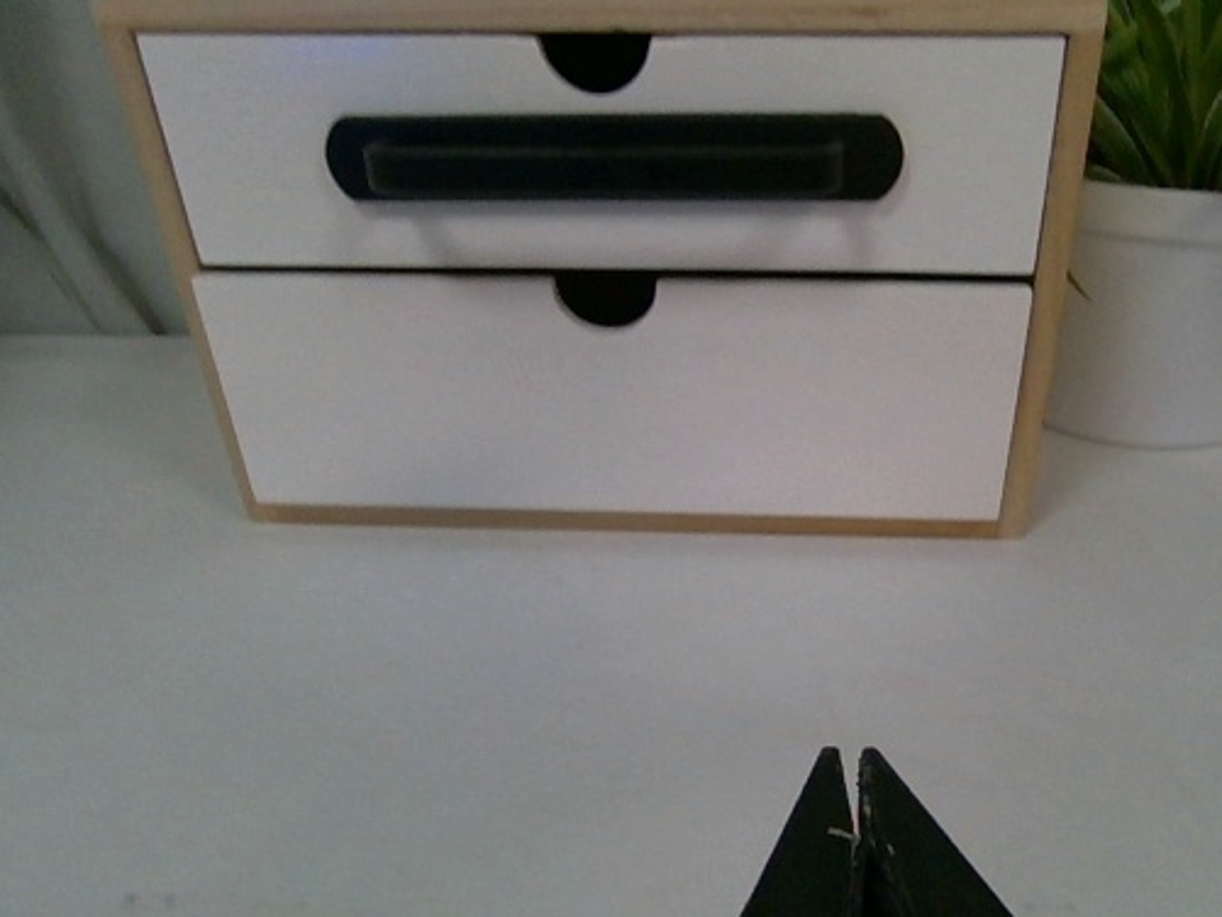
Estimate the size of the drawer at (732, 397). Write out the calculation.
Real size: about 32.4 cm
Edges: (224, 394), (1012, 400)
Size in the image = sqrt((1012 - 224)^2 + (400 - 394)^2) = 788 px
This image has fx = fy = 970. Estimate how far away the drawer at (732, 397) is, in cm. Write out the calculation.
Distance from the camera = focal length * real size / size in the image = 970 * 32.4 / 788 = 39.9 cm
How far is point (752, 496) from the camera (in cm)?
41.5
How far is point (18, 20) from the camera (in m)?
0.55
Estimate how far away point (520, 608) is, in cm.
38.4
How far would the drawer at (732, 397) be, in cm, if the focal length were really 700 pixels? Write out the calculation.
Distance from the camera = focal length * real size / size in the image = 700 * 32.4 / 788 = 28.8 cm
